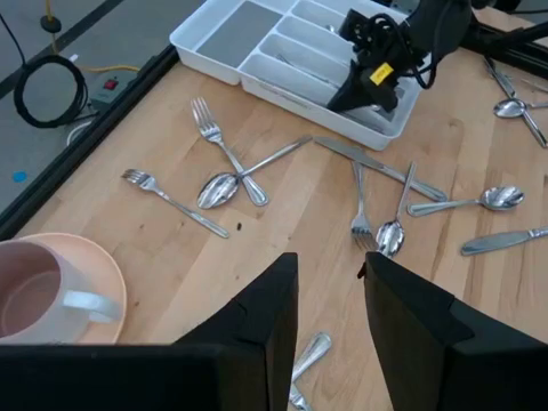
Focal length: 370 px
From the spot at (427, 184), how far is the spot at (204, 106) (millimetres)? around 358 mm
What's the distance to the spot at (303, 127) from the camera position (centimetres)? around 57.7 cm
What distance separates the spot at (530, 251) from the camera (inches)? around 19.6 in
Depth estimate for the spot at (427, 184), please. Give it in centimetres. around 53.7 cm
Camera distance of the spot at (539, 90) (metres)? around 0.669 m
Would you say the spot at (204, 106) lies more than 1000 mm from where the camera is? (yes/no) no
